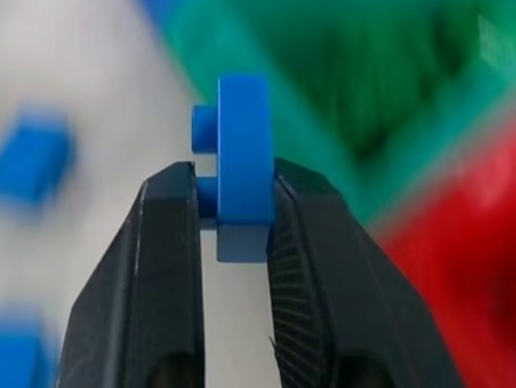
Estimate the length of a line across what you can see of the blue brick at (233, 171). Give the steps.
Physical size ~ 3.2 cm
Edge pixels: (231, 74), (235, 262)
Apparent size = sqrt((235 - 231)**2 + (262 - 74)**2) = 188 px
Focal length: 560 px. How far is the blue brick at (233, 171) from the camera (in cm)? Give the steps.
Distance = focal length * physical size / apparent size = 560 * 3.2 / 188 = 9.5 cm
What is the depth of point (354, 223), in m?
0.07
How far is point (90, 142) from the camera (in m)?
0.23
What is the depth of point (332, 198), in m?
0.08
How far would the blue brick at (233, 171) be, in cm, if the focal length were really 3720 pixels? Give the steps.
Distance = focal length * physical size / apparent size = 3720 * 3.2 / 188 = 63.3 cm
